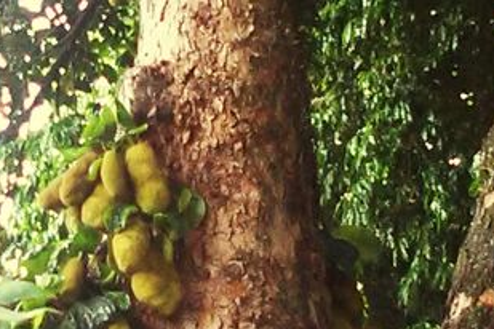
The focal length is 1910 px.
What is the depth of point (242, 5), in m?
5.07
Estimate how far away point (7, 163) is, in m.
6.26
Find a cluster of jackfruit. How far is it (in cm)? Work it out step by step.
Pixel: (138, 230)
Edge pixels: (88, 152), (170, 313)
Apparent size = √((170 − 88)² + (313 − 152)²) = 181 px
Real size ≈ 46.1 cm
Depth = focal length × real size ÷ apparent size = 1910 × 46.1 ÷ 181 = 486.5 cm
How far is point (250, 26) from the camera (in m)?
5.06
